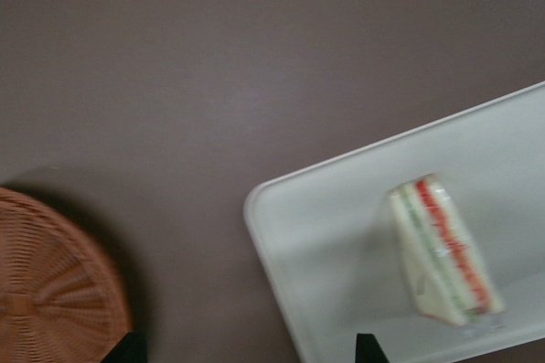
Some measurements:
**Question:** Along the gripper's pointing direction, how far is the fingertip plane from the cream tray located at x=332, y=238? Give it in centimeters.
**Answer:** 22.2

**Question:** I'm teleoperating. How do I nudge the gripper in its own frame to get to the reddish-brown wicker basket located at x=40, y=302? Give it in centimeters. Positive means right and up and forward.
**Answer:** -26.7, -7.9, 24.0

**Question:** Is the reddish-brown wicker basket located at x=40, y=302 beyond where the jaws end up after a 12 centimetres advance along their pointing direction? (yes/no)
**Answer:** yes

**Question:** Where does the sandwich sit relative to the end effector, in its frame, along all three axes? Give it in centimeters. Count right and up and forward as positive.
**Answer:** 15.8, 0.2, 15.3

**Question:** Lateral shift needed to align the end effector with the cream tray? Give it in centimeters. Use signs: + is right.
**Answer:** 6.9

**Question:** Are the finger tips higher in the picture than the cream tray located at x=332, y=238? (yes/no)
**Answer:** no

